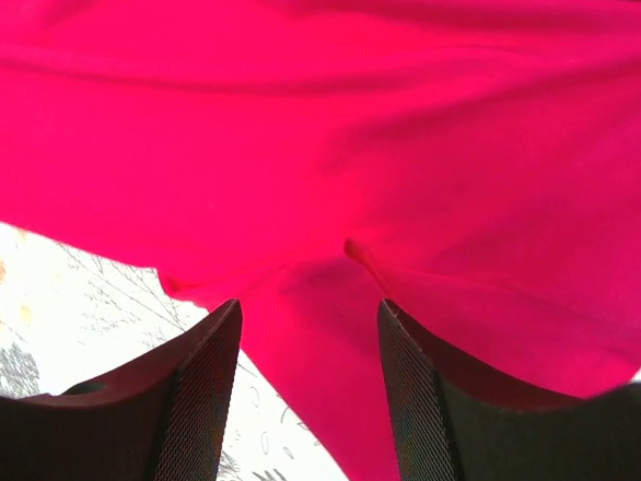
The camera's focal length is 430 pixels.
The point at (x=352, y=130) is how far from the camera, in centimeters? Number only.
18.2
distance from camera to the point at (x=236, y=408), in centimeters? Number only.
22.1
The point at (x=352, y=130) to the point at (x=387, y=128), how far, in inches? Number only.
0.6
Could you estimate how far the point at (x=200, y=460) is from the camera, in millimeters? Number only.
93
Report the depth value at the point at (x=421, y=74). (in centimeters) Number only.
16.9
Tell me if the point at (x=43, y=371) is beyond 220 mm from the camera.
yes
